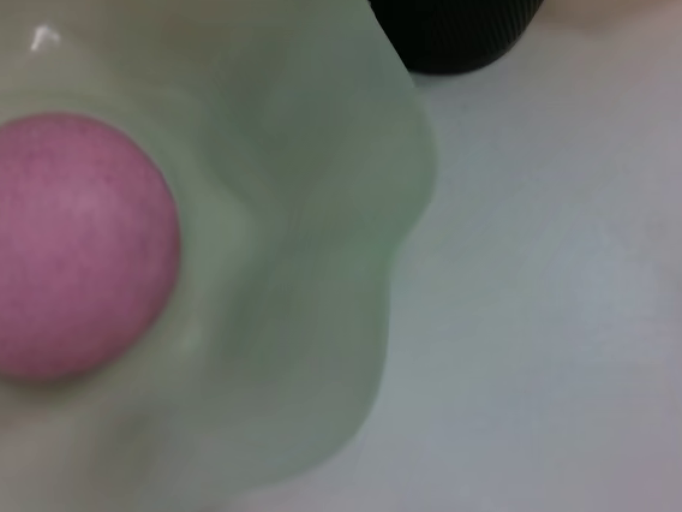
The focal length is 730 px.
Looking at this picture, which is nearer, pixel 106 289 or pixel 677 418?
pixel 106 289

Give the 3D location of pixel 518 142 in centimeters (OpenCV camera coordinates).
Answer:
(6.2, -4.0, 25.7)

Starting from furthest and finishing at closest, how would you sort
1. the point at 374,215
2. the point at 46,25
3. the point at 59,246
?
the point at 46,25, the point at 374,215, the point at 59,246

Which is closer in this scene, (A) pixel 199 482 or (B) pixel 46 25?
(A) pixel 199 482

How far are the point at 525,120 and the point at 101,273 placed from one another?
159mm

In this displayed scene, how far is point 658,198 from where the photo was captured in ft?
0.84

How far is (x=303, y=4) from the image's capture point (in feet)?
0.68

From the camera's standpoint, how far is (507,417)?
225 mm

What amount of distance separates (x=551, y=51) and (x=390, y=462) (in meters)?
0.16

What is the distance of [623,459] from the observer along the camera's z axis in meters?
0.23

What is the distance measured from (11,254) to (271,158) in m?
0.09

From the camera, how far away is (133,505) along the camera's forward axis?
0.617 feet

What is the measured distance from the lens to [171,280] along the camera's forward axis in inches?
7.68

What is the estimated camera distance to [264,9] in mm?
214

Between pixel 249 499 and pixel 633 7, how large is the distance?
226mm

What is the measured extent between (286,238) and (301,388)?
0.178ft

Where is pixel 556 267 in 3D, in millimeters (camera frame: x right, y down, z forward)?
(72, 4, 243)

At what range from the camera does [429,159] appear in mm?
189

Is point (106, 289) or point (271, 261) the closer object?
point (106, 289)

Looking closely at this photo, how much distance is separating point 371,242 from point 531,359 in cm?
8.2

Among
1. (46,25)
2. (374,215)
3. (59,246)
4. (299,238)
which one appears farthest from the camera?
(46,25)

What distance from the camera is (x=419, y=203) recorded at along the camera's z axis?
183 millimetres

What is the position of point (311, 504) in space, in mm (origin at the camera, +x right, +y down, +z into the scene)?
(-8, 71, 210)
